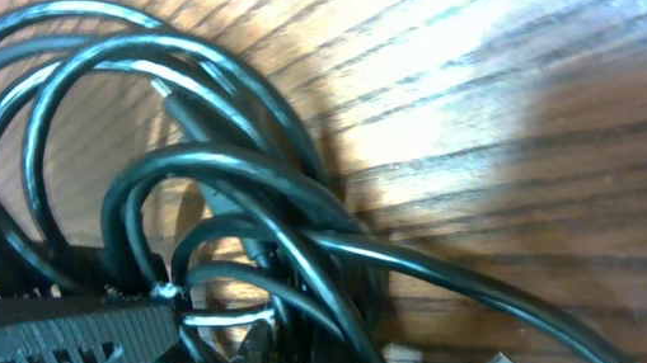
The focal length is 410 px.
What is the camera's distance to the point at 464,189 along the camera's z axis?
0.271 feet

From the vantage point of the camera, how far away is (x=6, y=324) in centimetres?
7.8

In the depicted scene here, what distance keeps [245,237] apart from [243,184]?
0.018 m

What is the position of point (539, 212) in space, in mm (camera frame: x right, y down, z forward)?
(39, 6, 76)

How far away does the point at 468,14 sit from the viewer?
76 mm

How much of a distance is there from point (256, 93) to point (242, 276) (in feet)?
0.138

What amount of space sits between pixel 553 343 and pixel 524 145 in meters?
0.038

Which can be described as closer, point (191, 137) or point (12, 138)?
point (191, 137)

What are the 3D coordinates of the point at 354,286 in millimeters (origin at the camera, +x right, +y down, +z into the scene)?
(7, 24, 94)

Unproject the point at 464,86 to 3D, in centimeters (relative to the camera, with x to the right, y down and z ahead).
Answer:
(2.6, -1.8, 7.9)

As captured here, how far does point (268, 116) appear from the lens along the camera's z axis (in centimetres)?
9.8

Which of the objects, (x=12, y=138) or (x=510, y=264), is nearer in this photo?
(x=510, y=264)

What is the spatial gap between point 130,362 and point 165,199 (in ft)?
0.168

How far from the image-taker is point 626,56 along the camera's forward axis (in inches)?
2.61

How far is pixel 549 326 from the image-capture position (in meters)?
0.076

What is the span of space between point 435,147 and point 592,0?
0.034 metres

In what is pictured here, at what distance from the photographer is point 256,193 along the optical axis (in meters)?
0.084

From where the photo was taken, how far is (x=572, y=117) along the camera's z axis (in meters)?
0.071

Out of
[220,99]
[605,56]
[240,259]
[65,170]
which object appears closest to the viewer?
[605,56]

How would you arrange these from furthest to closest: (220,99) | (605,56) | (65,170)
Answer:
(65,170), (220,99), (605,56)

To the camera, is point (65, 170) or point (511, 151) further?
point (65, 170)

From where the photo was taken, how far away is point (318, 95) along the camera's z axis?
0.313 feet
